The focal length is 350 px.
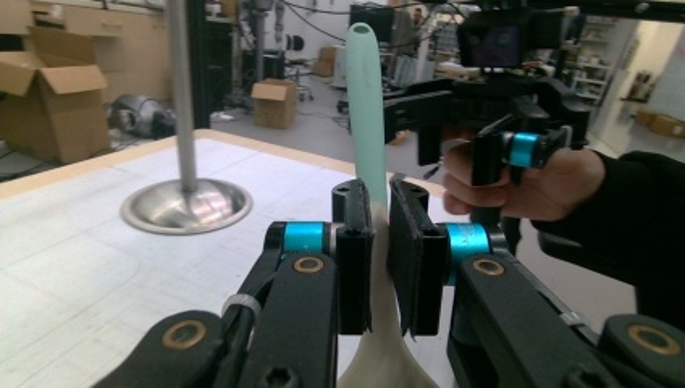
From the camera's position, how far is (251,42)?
350.4cm

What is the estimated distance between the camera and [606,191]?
0.841 feet

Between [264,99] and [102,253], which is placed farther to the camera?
[264,99]

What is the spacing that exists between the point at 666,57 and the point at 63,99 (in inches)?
205.83

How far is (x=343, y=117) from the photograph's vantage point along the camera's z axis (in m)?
3.685

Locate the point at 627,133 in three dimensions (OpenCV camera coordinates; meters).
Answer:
(3.077, -0.636, 3.724)

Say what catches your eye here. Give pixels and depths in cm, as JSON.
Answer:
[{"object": "sleeves", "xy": [638, 219], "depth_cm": 25.7}]

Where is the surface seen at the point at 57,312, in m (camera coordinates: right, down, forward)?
(-0.213, 0.090, 0.259)

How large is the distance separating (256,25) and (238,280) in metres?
3.554

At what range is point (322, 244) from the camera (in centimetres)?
8.1

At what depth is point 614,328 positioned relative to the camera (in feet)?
0.178

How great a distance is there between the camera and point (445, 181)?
0.272 meters

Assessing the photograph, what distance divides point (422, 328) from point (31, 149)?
2567 millimetres

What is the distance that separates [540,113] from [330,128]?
10.336 ft

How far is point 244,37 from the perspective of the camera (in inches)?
137.32

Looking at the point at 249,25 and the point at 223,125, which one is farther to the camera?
the point at 249,25

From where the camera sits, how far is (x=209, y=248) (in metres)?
0.354

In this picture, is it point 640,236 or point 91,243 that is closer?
point 640,236
